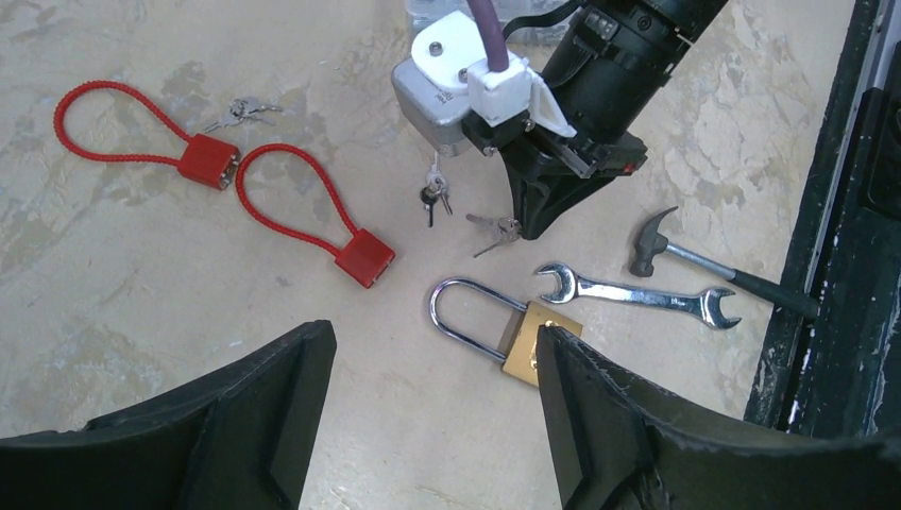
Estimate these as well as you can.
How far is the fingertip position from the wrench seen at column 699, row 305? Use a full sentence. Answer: The wrench seen at column 699, row 305 sits 0.302 metres from the gripper's fingertips.
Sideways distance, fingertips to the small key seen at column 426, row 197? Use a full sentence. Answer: The lateral shift required before the jaws line up with the small key seen at column 426, row 197 is 0.016 metres left.
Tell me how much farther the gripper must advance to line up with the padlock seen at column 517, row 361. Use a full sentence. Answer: The approach-axis offset between the TCP and the padlock seen at column 517, row 361 is 0.084 metres.
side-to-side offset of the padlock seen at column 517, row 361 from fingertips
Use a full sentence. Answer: The side-to-side move that centers the gripper on the padlock seen at column 517, row 361 is 0.052 metres right.
